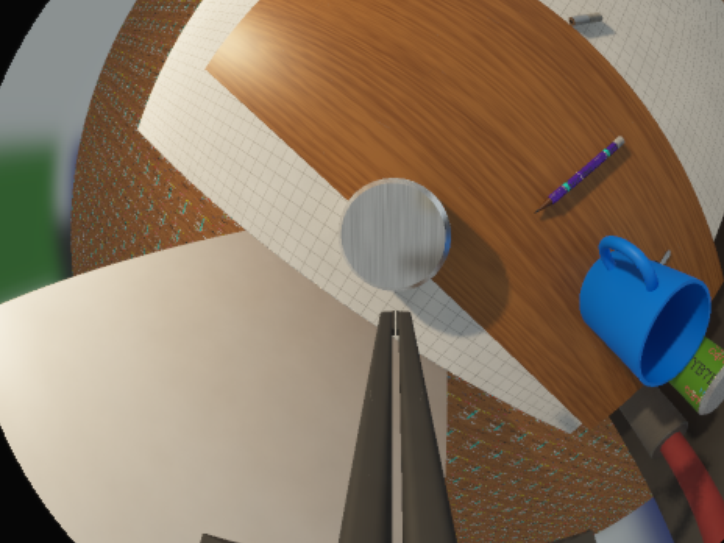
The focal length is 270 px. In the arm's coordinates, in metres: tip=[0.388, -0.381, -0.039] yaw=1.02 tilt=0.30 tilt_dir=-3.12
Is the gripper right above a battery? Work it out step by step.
Battery: at (585, 19)
Spot straight below the gripper: (408, 280)
Gap right in the picture ~ 0.173 m
Gap up in the picture ~ 0.254 m
Picture right, in the arm's axes = (cos(yaw), sin(yaw)) = (cos(1.02), sin(1.02)) = (0.523, 0.852)
Picture up, in the arm's axes = (-sin(yaw), cos(yaw)) = (-0.852, 0.523)
Move = gap right * picture right + gap up * picture up = 0.173 * (0.523, 0.852) + 0.254 * (-0.852, 0.523) = (-0.126, 0.280) m
New position = tip + move = (0.388, -0.381) + (-0.126, 0.280) = (0.262, -0.101) m
Distance to move = sqrt((-0.126)**2 + 0.280**2) = 0.307 m
Lined up (within 0.02 m)? 0.307 >= 0.02, so no
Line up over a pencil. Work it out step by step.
Pencil: at (582, 173)
Spot straight below the gripper: (408, 280)
Gap right in the picture ~ 0.145 m
Gap up in the picture ~ 0.088 m
Picture right, in the arm's axes = (cos(yaw), sin(yaw)) = (cos(1.02), sin(1.02)) = (0.523, 0.852)
Picture up, in the arm's axes = (-sin(yaw), cos(yaw)) = (-0.852, 0.523)
Move = gap right * picture right + gap up * picture up = 0.145 * (0.523, 0.852) + 0.088 * (-0.852, 0.523) = (0.001, 0.170) m
New position = tip + move = (0.388, -0.381) + (0.001, 0.170) = (0.389, -0.211) m
Distance to move = sqrt(0.001**2 + 0.170**2) = 0.170 m
Lined up before the move (within 0.02 m)? 0.170 >= 0.02, so no
